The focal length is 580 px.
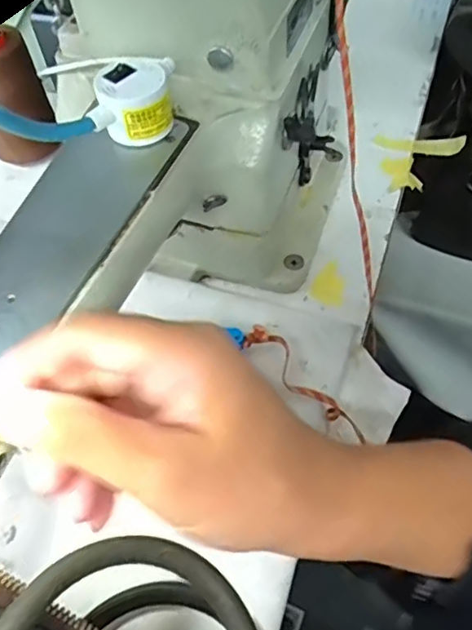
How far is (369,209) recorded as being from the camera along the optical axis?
47.9 centimetres

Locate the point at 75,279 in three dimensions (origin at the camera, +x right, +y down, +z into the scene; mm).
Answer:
(-71, -16, 266)

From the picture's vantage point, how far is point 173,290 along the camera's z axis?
417 millimetres

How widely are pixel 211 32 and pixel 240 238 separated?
0.141 m

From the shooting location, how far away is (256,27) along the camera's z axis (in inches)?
11.25

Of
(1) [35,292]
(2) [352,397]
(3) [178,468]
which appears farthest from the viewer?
(2) [352,397]

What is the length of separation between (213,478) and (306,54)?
0.268 m

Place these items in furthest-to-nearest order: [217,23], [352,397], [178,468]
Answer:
1. [352,397]
2. [217,23]
3. [178,468]

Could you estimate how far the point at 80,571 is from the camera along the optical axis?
225mm

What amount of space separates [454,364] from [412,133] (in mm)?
324

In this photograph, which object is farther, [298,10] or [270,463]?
[298,10]

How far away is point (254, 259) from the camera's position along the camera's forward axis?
417 millimetres

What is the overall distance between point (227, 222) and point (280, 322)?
0.077 meters

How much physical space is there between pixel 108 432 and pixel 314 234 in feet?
0.936

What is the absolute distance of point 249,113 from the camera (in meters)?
0.320

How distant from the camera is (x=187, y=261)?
44.3 centimetres

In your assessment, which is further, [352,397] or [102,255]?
[352,397]

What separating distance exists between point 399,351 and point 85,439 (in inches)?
22.22

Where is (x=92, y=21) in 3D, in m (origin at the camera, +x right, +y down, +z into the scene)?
(-0.082, -0.167, 0.324)

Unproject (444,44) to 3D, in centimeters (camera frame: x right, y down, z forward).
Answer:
(20.3, -26.3, 53.4)

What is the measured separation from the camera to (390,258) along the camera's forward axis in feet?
2.297

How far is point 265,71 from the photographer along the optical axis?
1.013 ft

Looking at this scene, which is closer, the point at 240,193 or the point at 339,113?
the point at 240,193
